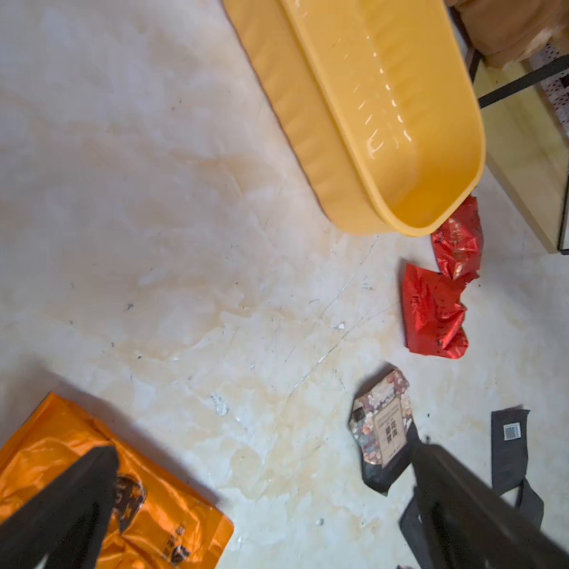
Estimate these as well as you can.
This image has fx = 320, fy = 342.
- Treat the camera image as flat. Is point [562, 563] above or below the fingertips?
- In the camera image, point [562, 563] is below the fingertips.
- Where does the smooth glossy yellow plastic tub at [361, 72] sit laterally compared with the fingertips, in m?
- Approximately 0.091 metres right.
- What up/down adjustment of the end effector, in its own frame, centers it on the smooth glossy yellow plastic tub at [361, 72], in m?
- Go 0.116 metres up.
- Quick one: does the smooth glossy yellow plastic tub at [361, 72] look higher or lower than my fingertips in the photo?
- The smooth glossy yellow plastic tub at [361, 72] is higher in the photo.
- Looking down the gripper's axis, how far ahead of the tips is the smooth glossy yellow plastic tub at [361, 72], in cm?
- Estimated 28.3 centimetres.
